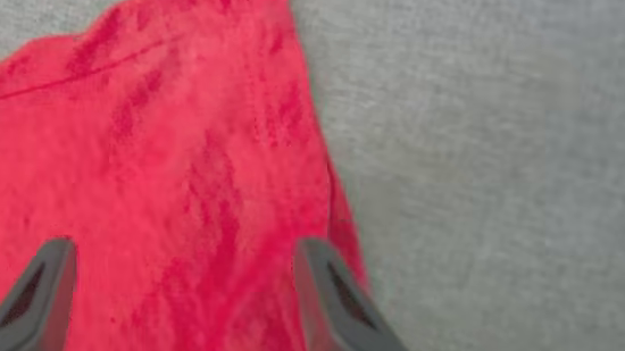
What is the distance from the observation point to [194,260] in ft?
0.569

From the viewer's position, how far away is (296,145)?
17.8cm

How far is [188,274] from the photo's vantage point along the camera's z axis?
0.569 feet

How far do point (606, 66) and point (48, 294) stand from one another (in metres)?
0.175

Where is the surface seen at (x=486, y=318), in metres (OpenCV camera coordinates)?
(0.051, 0.043, 0.180)

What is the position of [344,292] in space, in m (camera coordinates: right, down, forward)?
(0.005, 0.019, 0.094)

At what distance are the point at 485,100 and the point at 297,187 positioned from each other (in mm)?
63

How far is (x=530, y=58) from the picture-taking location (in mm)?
190

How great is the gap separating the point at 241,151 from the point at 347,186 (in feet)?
0.113

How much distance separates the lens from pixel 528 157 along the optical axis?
18.6 centimetres

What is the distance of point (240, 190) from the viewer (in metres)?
0.176

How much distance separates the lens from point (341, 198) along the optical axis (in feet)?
0.589

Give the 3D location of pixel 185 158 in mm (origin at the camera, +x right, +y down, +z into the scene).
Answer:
(-40, -6, 175)

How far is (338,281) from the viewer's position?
96 mm

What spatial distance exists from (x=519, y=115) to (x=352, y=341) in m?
0.126

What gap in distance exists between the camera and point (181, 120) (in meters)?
0.177

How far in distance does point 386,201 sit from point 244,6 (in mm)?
76

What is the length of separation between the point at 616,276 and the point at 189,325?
0.128m
